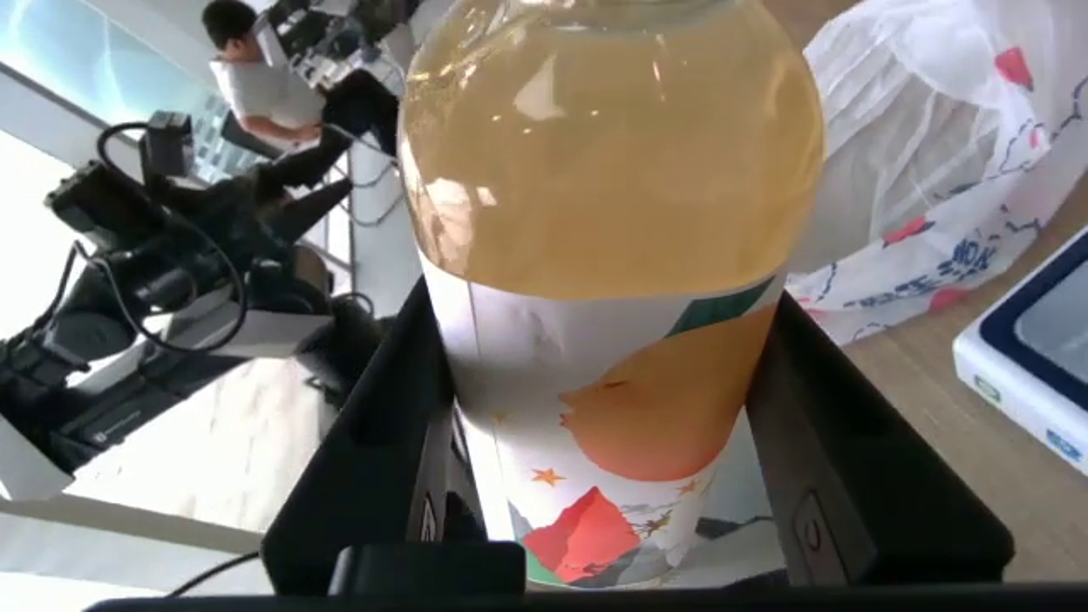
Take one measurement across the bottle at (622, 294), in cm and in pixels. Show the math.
Actual size: about 5.4 cm
Endpoints: (430, 294), (779, 294)
Size in pixels = 779 - 430 = 349 px
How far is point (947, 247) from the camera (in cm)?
33.9
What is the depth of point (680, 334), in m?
0.08
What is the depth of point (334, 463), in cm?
7.8
